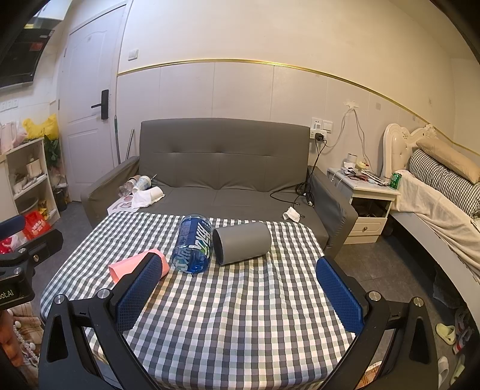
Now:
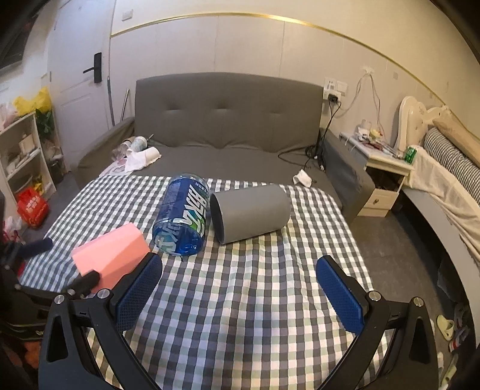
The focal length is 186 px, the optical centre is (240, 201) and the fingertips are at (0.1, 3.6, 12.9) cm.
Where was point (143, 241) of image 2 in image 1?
[165, 261]
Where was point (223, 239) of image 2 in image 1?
[222, 262]
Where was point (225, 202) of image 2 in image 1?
[224, 235]
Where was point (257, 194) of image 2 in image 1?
[248, 228]
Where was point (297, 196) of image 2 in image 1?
[280, 230]
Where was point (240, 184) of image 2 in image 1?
[234, 222]
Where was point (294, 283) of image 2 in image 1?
[275, 290]
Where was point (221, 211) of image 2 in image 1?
[221, 241]
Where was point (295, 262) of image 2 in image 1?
[275, 276]
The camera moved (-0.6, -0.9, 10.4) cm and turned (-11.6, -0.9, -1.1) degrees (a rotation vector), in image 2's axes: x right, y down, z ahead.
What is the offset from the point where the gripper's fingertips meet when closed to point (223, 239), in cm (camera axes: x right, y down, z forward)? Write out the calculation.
Same point in image 1: (222, 262)
Lens distortion: too large to triangulate
Depth ≈ 23.7 cm
Right of the camera = (x − centre x) × depth ÷ focal length = (223 − 240) × 23.7 ÷ 186 = -2.2 cm
Down from the camera = (y − centre y) × depth ÷ focal length = (239 − 201) × 23.7 ÷ 186 = 4.8 cm
From the fingertips = (right, down, depth) − fingertips = (-2.2, 4.8, 23.7) − (0.1, 3.6, 12.9) = (-2.3, 1.2, 10.8) cm
If I closed now, would that point be between the fingertips? no
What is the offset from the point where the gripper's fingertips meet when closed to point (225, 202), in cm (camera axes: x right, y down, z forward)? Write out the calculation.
Same point in image 1: (224, 235)
Lens distortion: small
Corrected for the turn = (224, 235) rotated by (11.6, 0.9, 1.1) degrees = (227, 197)
Disparity in y = 197 − 202 = -5 px, too small to triangulate
Depth ≈ 22.9 cm
Right of the camera = (x − centre x) × depth ÷ focal length = (225 − 240) × 22.9 ÷ 186 = -1.8 cm
Down from the camera = (y − centre y) × depth ÷ focal length = (202 − 201) × 22.9 ÷ 186 = 0.1 cm
From the fingertips = (right, down, depth) − fingertips = (-1.8, 0.1, 22.9) − (0.1, 3.6, 12.9) = (-1.9, -3.5, 10.0) cm
If I closed now, would that point be between the fingertips? no
